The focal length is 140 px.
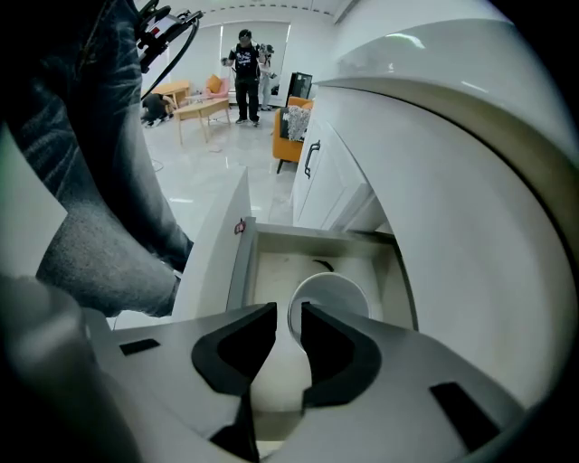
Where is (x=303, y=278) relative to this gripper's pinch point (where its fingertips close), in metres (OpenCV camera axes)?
(0.029, 0.011, 0.099)

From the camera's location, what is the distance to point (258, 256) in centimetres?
21.0

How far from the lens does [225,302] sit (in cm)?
10.5

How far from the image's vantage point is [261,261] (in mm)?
209

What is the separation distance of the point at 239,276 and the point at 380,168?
180 millimetres

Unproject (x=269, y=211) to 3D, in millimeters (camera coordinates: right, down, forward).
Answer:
(-150, -189, 965)

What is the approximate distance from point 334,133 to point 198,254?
0.328 meters

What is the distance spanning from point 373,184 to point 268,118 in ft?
10.223

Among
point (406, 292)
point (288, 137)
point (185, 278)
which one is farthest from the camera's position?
point (288, 137)

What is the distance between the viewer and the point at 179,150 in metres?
1.256

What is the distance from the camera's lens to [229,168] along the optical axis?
3.792ft

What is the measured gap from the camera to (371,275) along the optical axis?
0.723 ft

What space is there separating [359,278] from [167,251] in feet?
1.447

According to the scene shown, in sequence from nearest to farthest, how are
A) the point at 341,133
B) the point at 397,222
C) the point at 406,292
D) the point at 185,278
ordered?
the point at 185,278 → the point at 397,222 → the point at 406,292 → the point at 341,133

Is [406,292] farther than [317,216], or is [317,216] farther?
[317,216]

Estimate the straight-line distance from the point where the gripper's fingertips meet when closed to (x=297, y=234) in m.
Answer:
0.091

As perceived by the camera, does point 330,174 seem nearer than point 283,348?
No

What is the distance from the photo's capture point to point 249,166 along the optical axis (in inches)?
47.41

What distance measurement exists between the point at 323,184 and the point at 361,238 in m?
0.173

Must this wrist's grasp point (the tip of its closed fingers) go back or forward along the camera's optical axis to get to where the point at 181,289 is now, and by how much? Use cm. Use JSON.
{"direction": "back", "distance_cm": 4.3}

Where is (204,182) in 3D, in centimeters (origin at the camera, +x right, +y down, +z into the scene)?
(-75.4, -48.4, 102.5)

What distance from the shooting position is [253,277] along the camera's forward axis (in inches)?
6.41

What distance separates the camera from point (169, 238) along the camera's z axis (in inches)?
10.31

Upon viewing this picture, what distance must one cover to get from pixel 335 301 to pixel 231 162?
1.513 metres

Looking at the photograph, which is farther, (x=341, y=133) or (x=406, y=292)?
(x=341, y=133)

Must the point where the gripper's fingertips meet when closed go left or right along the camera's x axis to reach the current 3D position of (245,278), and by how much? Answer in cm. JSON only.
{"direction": "left", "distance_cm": 3.6}

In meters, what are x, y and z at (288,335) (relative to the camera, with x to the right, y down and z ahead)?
(-0.002, 0.136, 0.163)
